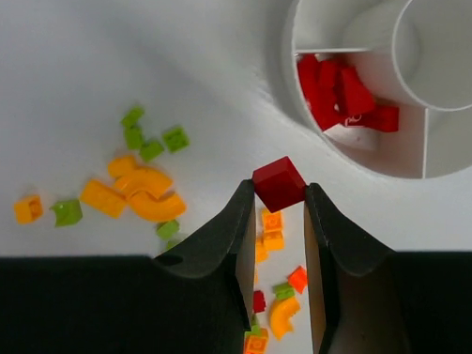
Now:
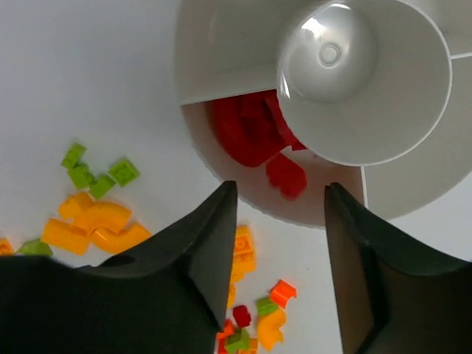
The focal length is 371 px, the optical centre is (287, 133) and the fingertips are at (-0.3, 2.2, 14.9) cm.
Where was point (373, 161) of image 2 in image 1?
[441, 105]
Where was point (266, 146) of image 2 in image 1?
[331, 115]
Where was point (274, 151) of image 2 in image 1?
[336, 121]
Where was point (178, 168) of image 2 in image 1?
[228, 141]
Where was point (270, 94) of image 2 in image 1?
[346, 66]
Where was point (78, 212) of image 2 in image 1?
[122, 173]
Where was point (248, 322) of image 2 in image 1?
[263, 307]
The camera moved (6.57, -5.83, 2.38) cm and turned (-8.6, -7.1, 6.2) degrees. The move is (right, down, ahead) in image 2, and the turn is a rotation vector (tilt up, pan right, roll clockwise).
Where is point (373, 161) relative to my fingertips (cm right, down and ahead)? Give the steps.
In image 1: (441, 105)
Lens distortion: small
With the camera's turn undone = (441, 105) rotated by (8.6, 7.1, -6.2) degrees = (496, 23)
Disparity in y = 23 - 161 = -138 px
Pixels from centre = 23 - 133 = -110 px
Depth = (focal length * move down - pixels from centre * move ahead) / disparity = (371 * (-5.83) - (-110) * 2.38) / (-138) = (-2162.93 - (-261.8)) / (-138) = -1901.13 / (-138) = 13.8 cm
Right of the camera = (x - centre x) * depth / focal length = (373 - 287) * 13.8 / 371 = 3.2 cm
Down from the camera = (y - centre y) * depth / focal length = (161 - 133) * 13.8 / 371 = 1.0 cm
Offset = (right, down, depth) - fingertips = (3.2, 1.0, 13.8) - (-0.3, 2.2, 14.9) = (3.5, -1.2, -1.1) cm
Between the fingers? maybe
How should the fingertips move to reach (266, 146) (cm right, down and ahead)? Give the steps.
In image 1: (331, 115)
Lens distortion: small
With the camera's turn undone = (331, 115) rotated by (8.6, 7.1, -6.2) degrees = (375, 50)
Disparity in x = 375 - 266 = 109 px
Pixels from centre = 375 - 287 = 88 px
Depth = (focal length * move right - pixels from centre * move ahead) / disparity = (371 * 6.57 - 88 * 2.38) / 109 = (2437.47 - 209.44) / 109 = 2228.03 / 109 = 20.4 cm
Right of the camera = (x - centre x) * depth / focal length = (266 - 287) * 20.4 / 371 = -1.2 cm
Down from the camera = (y - centre y) * depth / focal length = (146 - 133) * 20.4 / 371 = 0.7 cm
Offset = (right, down, depth) - fingertips = (-1.2, 0.7, 20.4) - (-0.3, 2.2, 14.9) = (-0.9, -1.5, 5.5) cm
Between the fingers? no
